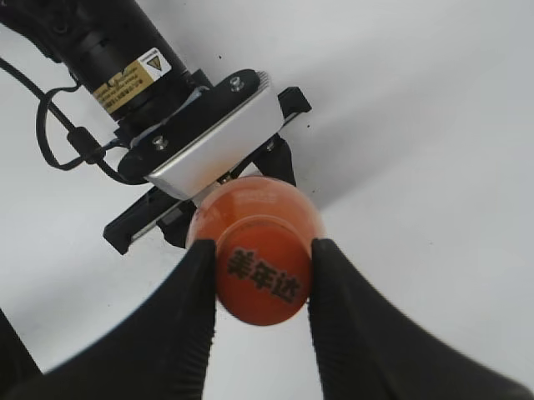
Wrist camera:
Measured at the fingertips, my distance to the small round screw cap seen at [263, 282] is 0.9cm.
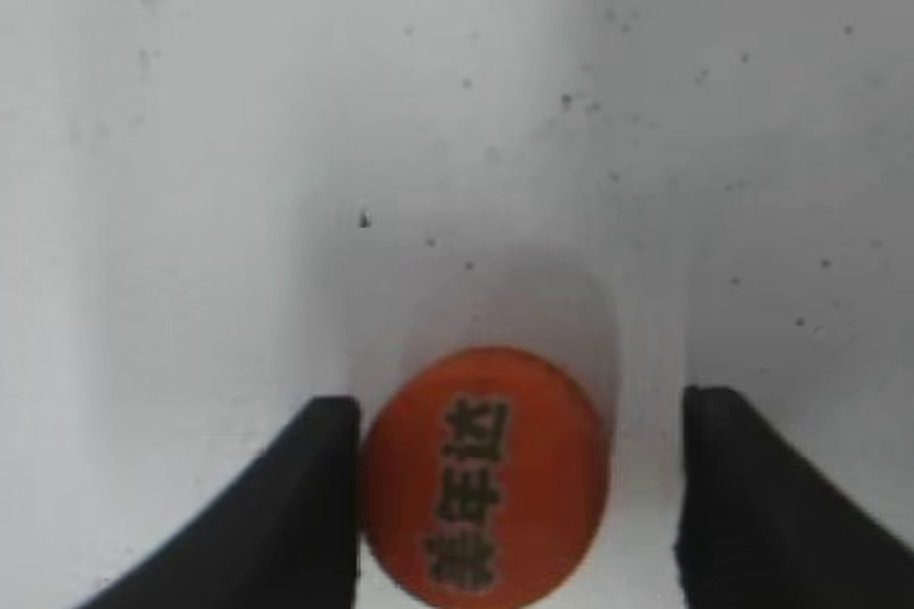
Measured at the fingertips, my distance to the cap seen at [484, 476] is 1.3cm.
